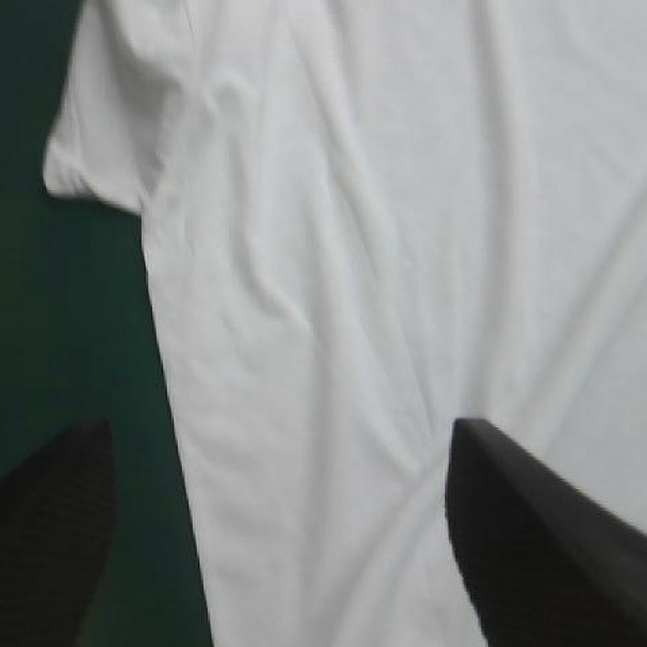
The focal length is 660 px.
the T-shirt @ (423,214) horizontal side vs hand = right
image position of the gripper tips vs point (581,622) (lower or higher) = higher
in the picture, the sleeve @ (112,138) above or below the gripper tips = above
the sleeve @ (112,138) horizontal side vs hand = left
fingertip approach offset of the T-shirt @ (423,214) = 26.0 cm
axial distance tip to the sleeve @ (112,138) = 28.7 cm
